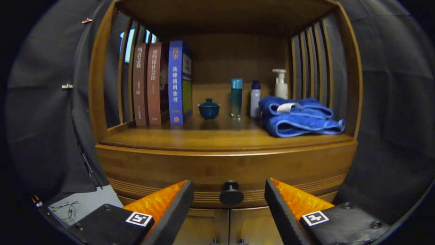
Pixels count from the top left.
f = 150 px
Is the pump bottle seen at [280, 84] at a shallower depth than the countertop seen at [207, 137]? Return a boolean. false
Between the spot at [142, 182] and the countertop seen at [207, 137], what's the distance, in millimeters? approximately 170 millimeters
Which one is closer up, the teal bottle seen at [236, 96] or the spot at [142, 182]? the spot at [142, 182]
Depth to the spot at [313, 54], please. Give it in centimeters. approximately 36.8 centimeters
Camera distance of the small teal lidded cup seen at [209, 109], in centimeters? approximately 46.6 centimeters
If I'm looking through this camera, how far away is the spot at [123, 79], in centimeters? approximately 32.8 centimeters
